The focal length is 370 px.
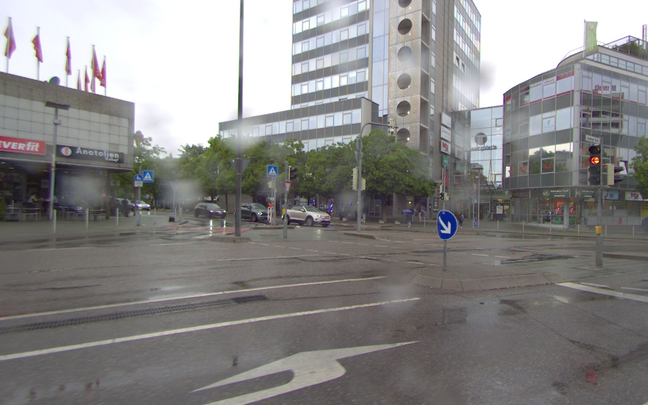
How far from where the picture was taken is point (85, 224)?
55.2ft

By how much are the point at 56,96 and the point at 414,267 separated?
25.2m

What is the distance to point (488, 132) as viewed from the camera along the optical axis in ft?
176

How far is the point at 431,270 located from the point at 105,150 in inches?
980

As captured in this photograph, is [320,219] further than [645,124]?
No

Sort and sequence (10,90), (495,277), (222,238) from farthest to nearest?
(10,90) → (222,238) → (495,277)

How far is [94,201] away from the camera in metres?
23.0

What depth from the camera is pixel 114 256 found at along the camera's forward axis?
9189mm

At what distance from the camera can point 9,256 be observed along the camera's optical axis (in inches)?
344

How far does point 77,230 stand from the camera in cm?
1534

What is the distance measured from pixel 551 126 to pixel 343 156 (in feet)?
76.2

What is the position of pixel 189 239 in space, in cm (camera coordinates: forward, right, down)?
(1305, -471, 126)

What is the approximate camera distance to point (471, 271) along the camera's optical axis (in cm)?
722

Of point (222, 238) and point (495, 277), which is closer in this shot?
point (495, 277)

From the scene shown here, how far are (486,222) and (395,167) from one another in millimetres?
34834

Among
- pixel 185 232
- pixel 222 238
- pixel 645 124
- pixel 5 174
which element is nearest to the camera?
pixel 222 238

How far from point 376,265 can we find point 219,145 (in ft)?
178

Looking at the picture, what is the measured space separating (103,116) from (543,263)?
26.7 metres

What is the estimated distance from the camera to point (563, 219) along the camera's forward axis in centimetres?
3891

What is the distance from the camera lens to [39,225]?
16480mm

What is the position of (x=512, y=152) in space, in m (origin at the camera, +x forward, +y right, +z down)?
(53.58, 27.76, -7.07)

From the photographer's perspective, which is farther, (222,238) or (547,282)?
(222,238)

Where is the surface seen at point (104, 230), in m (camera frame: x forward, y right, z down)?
(15.92, -9.32, 1.13)
